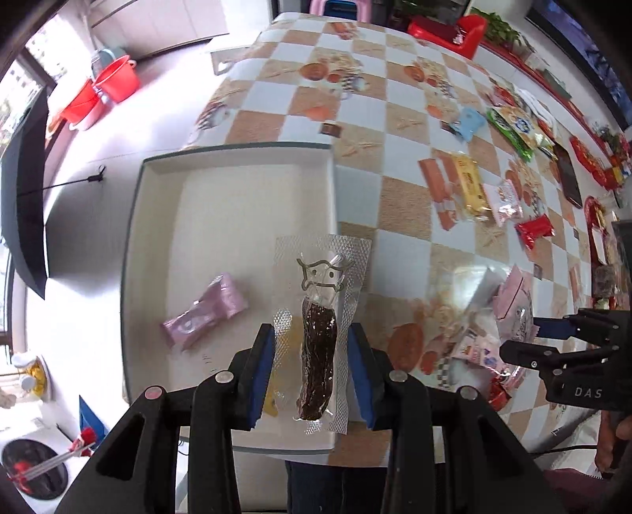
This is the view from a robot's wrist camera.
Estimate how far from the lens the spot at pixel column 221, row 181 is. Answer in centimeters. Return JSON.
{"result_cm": 23.4}
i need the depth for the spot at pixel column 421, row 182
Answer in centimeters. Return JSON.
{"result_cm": 24.5}
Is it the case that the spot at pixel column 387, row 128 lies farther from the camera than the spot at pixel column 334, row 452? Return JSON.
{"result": true}
